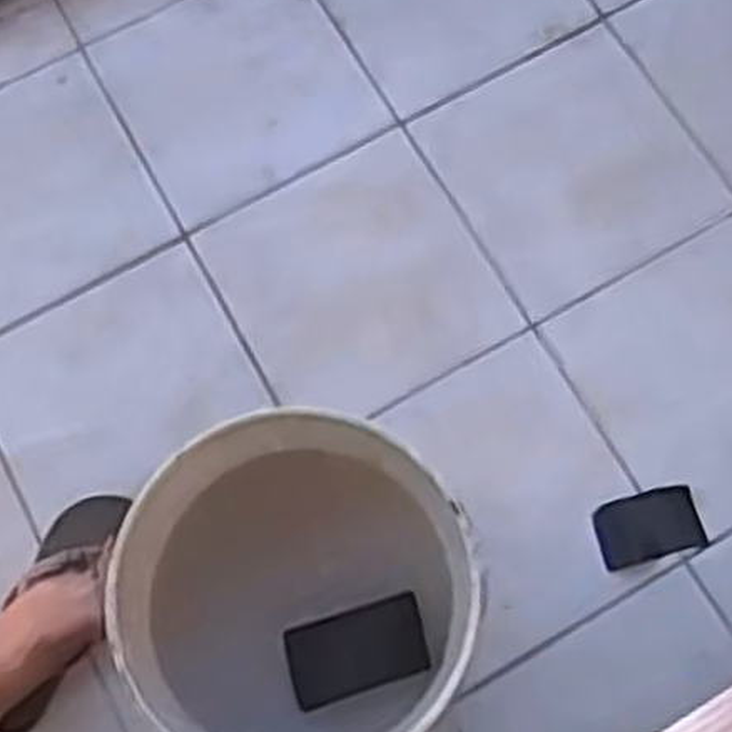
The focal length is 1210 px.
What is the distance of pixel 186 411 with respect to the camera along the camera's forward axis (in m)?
1.410

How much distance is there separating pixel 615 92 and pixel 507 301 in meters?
0.320

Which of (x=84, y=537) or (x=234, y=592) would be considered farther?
(x=84, y=537)

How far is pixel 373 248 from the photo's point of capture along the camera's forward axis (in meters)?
1.461

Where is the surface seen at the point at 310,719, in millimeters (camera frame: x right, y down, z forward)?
(-50, 310, 1113)

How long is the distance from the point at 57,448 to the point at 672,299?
0.736m

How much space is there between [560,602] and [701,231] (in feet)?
1.537

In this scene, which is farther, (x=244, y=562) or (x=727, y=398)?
(x=727, y=398)

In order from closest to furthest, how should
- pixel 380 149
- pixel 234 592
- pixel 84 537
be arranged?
pixel 234 592, pixel 84 537, pixel 380 149

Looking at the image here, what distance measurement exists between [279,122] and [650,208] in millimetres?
472

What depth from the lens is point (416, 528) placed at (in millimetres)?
1145

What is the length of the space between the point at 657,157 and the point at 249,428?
68.5 cm

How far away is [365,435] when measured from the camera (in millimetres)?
1090

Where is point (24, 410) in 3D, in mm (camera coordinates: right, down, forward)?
(-399, 51, 1414)

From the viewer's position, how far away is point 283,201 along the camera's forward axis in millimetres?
1487

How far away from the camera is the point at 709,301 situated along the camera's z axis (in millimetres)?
1437

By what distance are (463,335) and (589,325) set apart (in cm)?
14.8

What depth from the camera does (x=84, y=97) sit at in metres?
1.550

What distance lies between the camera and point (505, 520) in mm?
1395

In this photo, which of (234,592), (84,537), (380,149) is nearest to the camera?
(234,592)

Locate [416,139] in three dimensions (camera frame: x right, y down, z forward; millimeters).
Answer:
(64, -284, 1497)

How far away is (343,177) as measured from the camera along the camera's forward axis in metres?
1.492

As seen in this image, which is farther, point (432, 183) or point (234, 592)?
point (432, 183)
